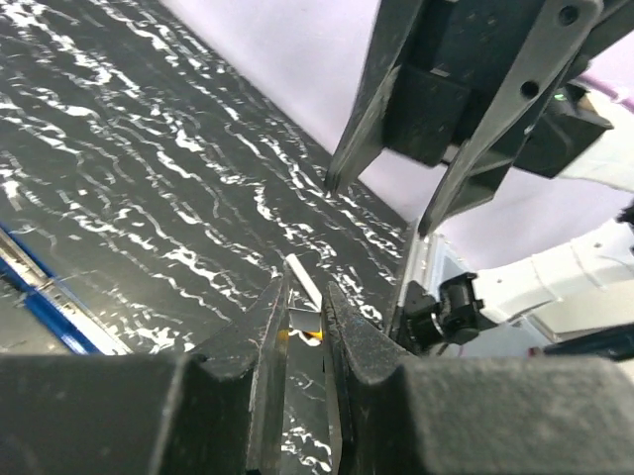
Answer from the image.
What's the distance from my viewpoint to pixel column 214, row 61, in cm? A rough figure will do. Number only. Answer: 70
Determine the distance from pixel column 264, row 351 to pixel column 469, row 259. Report lengths in cm. A rough figure will do. Number only. Answer: 88
depth from camera for pixel column 382, row 222
Report lengths in cm. A rough figure will do. Number only. Answer: 77
What's the 3D distance pixel column 418, row 57 to pixel column 382, row 222, in cm? A rough figure will do. Number only. Answer: 57
Pixel column 264, row 351 closer than 6.6 cm to the lens? True or false? Answer: False.
What's the camera-distance offset of pixel column 317, row 97 beyond pixel column 418, row 57, in cm? A rough figure will do. Number only. Answer: 55
From where this photo was taken, how far away is pixel column 469, row 259, in cm? A rough figure will do. Number only. Answer: 88
Camera distance of pixel column 241, row 20, in cm? A rough figure will do. Number only. Answer: 71
